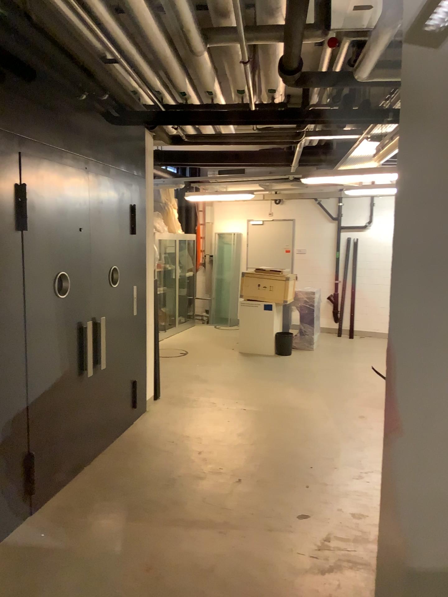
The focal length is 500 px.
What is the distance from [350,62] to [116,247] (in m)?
2.86

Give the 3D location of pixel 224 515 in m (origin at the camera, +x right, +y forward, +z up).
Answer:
(0.01, 3.39, -1.53)

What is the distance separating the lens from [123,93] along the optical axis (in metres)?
2.33

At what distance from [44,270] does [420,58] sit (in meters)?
2.29

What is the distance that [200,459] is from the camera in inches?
166

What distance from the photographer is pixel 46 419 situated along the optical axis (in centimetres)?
355

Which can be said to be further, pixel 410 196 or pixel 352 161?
pixel 352 161

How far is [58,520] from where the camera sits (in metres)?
3.29

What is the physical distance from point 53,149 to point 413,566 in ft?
7.34

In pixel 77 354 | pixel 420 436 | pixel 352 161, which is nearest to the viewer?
pixel 420 436

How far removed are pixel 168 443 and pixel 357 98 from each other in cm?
340

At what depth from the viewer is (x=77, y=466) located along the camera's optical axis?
398 cm

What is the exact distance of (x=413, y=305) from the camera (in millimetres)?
802

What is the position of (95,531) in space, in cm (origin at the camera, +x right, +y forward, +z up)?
(-81, 317, -153)

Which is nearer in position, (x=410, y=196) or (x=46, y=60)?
(x=410, y=196)

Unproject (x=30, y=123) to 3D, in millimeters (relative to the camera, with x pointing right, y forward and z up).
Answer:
(-917, 2365, 802)

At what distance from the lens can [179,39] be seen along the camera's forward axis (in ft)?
9.30

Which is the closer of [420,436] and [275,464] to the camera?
[420,436]

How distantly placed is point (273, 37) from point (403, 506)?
8.34 ft

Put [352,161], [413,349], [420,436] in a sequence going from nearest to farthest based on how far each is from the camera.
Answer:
[420,436] → [413,349] → [352,161]

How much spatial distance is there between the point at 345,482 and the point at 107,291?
2.60 meters

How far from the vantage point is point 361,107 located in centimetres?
223

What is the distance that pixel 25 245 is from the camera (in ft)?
8.24
